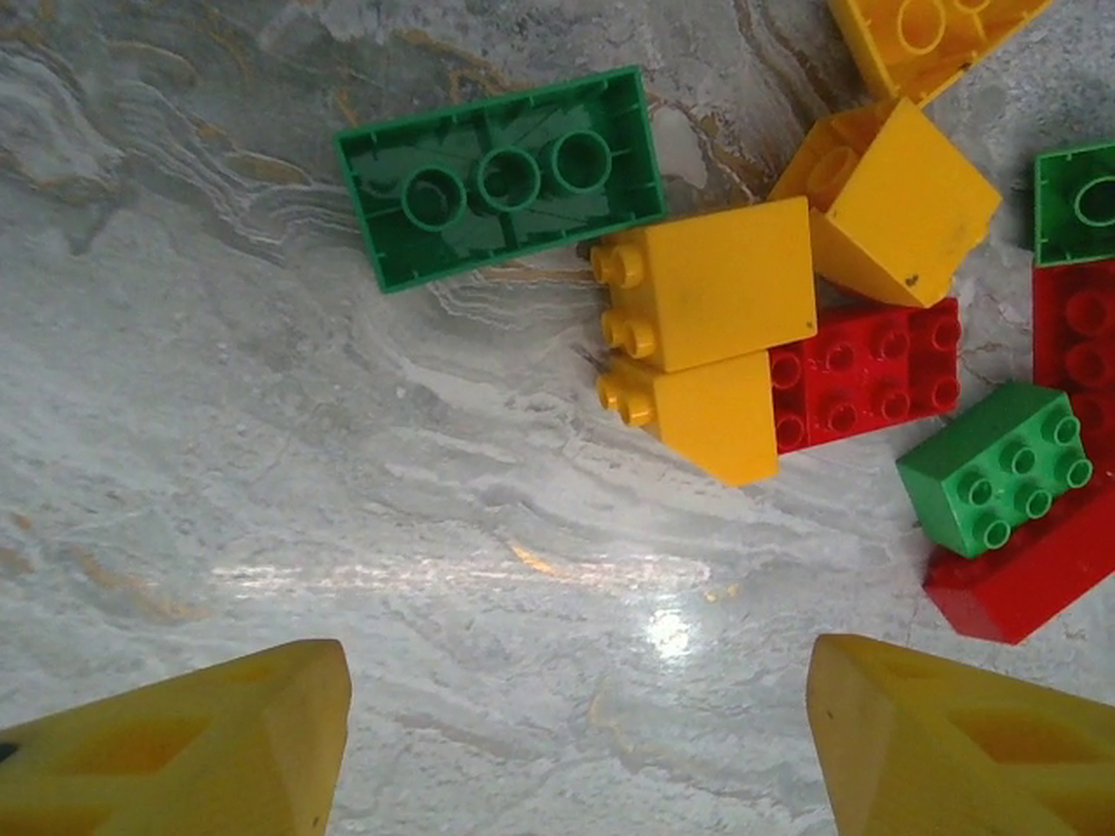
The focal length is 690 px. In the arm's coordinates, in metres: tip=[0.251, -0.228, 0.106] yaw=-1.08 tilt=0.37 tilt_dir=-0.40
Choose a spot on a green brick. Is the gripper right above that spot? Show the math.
Green brick: at (993, 471)
Spot straight below the gripper: (475, 482)
Gap right in the picture ~ 0.150 m
Gap up in the picture ~ -0.004 m
Picture right, in the arm's axes = (cos(yaw), sin(yaw)) = (cos(-1.08), sin(-1.08)) = (0.471, -0.882)
Picture up, in the arm's axes = (-sin(yaw), cos(yaw)) = (0.882, 0.471)
Move = gap right * picture right + gap up * picture up = 0.150 * (0.471, -0.882) + (-0.004) * (0.882, 0.471) = (0.067, -0.134) m
Goal = tip + move = (0.251, -0.228) + (0.067, -0.134) = (0.318, -0.362) m
Length of the move = sqrt(0.067**2 + (-0.134)**2) = 0.150 m
Lined up (within 0.02 m)? 0.150 >= 0.02, so no
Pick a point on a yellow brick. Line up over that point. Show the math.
Yellow brick: at (709, 288)
Spot straight below the gripper: (475, 482)
Gap right in the picture ~ 0.047 m
Gap up in the picture ~ 0.051 m
Picture right, in the arm's axes = (cos(yaw), sin(yaw)) = (cos(-1.08), sin(-1.08)) = (0.471, -0.882)
Picture up, in the arm's axes = (-sin(yaw), cos(yaw)) = (0.882, 0.471)
Move = gap right * picture right + gap up * picture up = 0.047 * (0.471, -0.882) + 0.051 * (0.882, 0.471) = (0.067, -0.017) m
Goal = tip + move = (0.251, -0.228) + (0.067, -0.017) = (0.318, -0.245) m
Length of the move = sqrt(0.067**2 + (-0.017)**2) = 0.069 m
Already lined up (within 0.02 m)? 0.069 >= 0.02, so no
